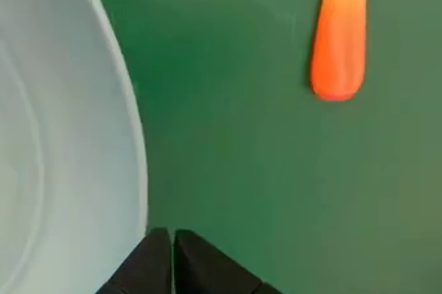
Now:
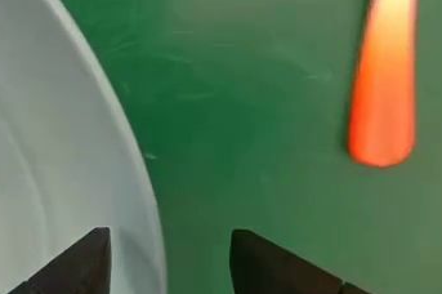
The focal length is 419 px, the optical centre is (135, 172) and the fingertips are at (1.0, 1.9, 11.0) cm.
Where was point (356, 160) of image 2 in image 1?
[315, 94]
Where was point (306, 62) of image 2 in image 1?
[275, 4]
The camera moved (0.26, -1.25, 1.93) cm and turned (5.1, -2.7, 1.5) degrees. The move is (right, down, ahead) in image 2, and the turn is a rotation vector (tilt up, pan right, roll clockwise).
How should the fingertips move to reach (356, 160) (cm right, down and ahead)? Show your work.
Same point in image 1: (315, 94)
Lens distortion: small
With the camera's turn undone = (315, 94) rotated by (-5.1, 2.7, -1.5) degrees = (335, 126)
Parallax in y = 126 - 160 = -34 px
Pixels from centre = 126 - 172 = -46 px
Depth = (focal length · move down - pixels from centre · move ahead) / parallax = (419 · (-1.25) - (-46) · 1.93) / (-34) = (-523.75 - (-88.78)) / (-34) = -434.97 / (-34) = 12.8 cm
Right of the camera = (x - centre x) · depth / focal length = (356 - 135) · 12.8 / 419 = 6.8 cm
Down from the camera = (y - centre y) · depth / focal length = (160 - 172) · 12.8 / 419 = -0.4 cm
Offset = (right, down, depth) - fingertips = (6.8, -0.4, 12.8) - (1.0, 1.9, 11.0) = (5.8, -2.3, 1.8) cm
Between the fingers? no
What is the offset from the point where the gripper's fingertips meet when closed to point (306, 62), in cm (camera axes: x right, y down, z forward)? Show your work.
Same point in image 1: (275, 4)
Lens distortion: small
With the camera's turn undone = (275, 4) rotated by (-5.1, 2.7, -1.5) degrees = (289, 40)
Parallax in y = 40 - 62 = -22 px
Pixels from centre = 40 - 172 = -132 px
Depth = (focal length · move down - pixels from centre · move ahead) / parallax = (419 · (-1.25) - (-132) · 1.93) / (-22) = (-523.75 - (-254.76)) / (-22) = -268.99 / (-22) = 12.2 cm
Right of the camera = (x - centre x) · depth / focal length = (306 - 135) · 12.2 / 419 = 5.0 cm
Down from the camera = (y - centre y) · depth / focal length = (62 - 172) · 12.2 / 419 = -3.2 cm
Offset = (right, down, depth) - fingertips = (5.0, -3.2, 12.2) - (1.0, 1.9, 11.0) = (4.0, -5.1, 1.2) cm
Between the fingers? no
